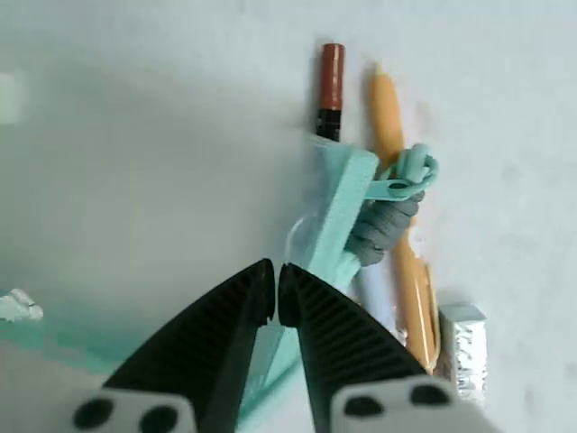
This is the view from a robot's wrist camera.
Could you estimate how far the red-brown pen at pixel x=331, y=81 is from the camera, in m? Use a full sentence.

From where the picture was taken, the red-brown pen at pixel x=331, y=81 is about 0.166 m away.

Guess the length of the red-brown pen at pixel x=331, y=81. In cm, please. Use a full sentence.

Along its longest axis, the red-brown pen at pixel x=331, y=81 measures 3.8 cm.

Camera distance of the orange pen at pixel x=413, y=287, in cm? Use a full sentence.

In this image, the depth of the orange pen at pixel x=413, y=287 is roughly 17.9 cm.

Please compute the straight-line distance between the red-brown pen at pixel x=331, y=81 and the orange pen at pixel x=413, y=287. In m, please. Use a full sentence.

In the real scene, the red-brown pen at pixel x=331, y=81 and the orange pen at pixel x=413, y=287 are separated by 0.095 m, point to point.

